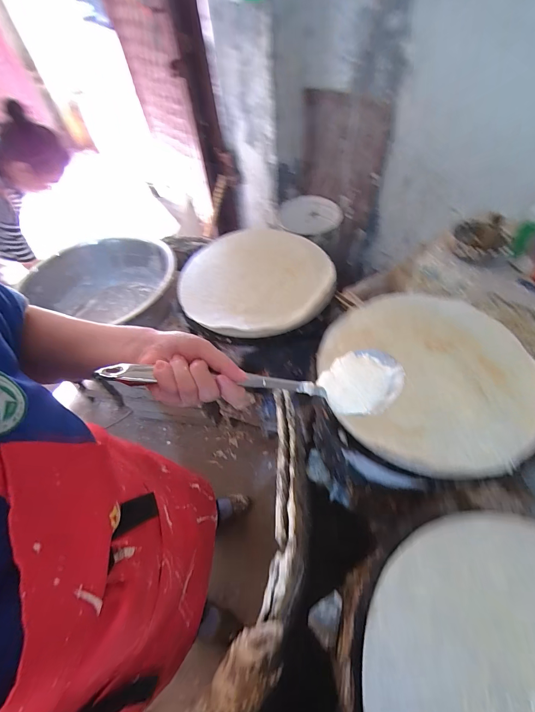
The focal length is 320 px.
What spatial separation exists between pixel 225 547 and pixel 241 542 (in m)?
0.06

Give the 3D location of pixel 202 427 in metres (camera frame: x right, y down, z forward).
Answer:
(-0.306, 0.339, 1.508)

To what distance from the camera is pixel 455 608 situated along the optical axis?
1.287ft

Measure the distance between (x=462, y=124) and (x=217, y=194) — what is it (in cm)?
127.1

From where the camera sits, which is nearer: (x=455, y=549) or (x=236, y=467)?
(x=455, y=549)

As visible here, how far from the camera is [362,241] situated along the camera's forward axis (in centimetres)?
175.0

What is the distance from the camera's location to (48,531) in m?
0.22

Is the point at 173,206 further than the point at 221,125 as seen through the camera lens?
No

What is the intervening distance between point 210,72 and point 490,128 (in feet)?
4.06

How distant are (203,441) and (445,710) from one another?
123.5 centimetres

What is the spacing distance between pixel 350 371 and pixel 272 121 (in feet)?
5.07

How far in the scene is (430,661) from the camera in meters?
0.37

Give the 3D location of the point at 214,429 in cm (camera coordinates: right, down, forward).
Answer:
(-25.0, 34.7, 149.9)

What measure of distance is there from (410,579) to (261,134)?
5.976ft

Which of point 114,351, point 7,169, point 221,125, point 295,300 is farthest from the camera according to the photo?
point 221,125

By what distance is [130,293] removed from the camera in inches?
48.12

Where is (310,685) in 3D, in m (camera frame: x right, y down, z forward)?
(0.097, 0.745, 0.722)

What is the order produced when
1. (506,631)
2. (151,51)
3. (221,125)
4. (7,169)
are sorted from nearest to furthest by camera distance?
1. (506,631)
2. (7,169)
3. (151,51)
4. (221,125)

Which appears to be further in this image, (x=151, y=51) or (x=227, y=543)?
(x=151, y=51)

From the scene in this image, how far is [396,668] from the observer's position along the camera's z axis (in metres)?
0.37

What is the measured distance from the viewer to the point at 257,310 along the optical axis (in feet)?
2.44

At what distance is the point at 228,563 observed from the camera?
118.5 centimetres

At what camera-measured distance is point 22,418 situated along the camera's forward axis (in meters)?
0.24
